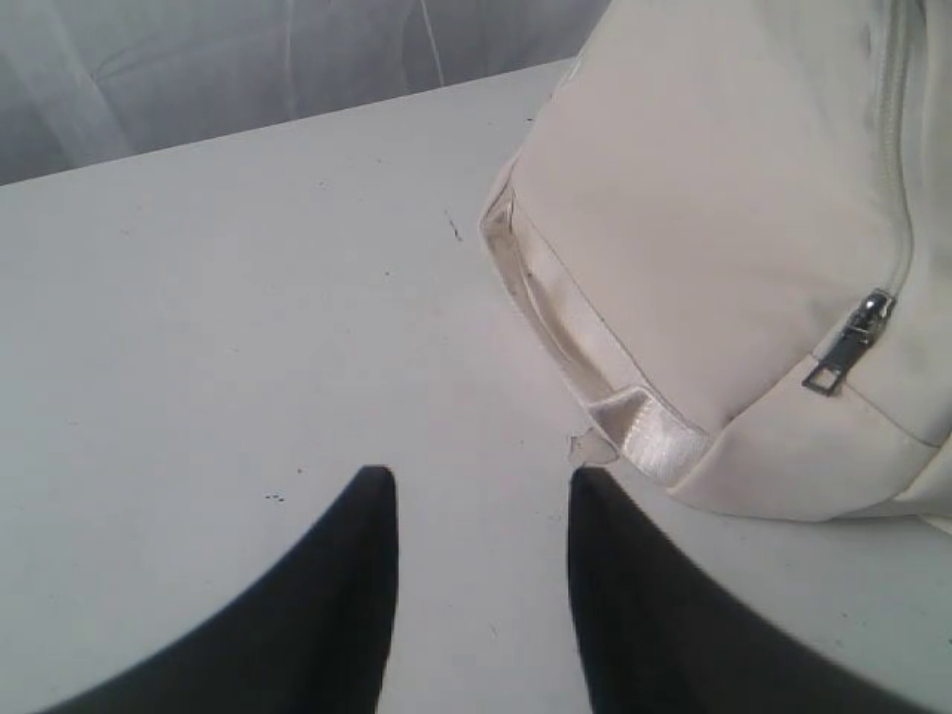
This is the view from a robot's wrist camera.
**Question:** What is the lateral distance, with direction, from the gripper tips to the bag seen at (x=714, y=225)?
[A] right 9.3 cm [B] left 9.3 cm
**Answer:** [A]

**Question:** The bag seen at (x=714, y=225): still ahead of the fingertips after they advance 10 cm in the direction they face?
[A] No [B] Yes
**Answer:** [B]

